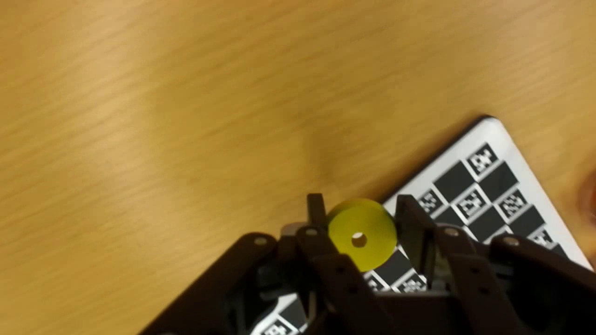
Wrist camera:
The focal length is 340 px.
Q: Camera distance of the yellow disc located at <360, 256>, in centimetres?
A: 15.9 centimetres
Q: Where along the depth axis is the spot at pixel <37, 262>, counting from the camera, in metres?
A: 0.196 metres
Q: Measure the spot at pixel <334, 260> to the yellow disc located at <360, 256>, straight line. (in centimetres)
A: 6.2 centimetres
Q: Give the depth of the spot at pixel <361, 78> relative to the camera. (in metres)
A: 0.179 metres
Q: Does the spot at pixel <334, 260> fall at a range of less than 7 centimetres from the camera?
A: No
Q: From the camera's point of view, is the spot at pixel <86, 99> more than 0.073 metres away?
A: Yes
